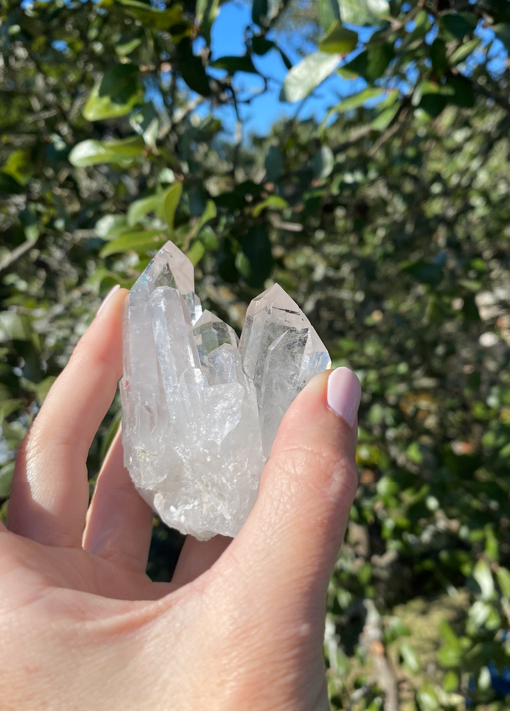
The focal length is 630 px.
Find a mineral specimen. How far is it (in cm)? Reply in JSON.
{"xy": [205, 395], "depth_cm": 13.8}
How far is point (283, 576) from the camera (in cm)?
11.2
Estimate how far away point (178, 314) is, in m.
0.141
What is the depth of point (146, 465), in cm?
14.1
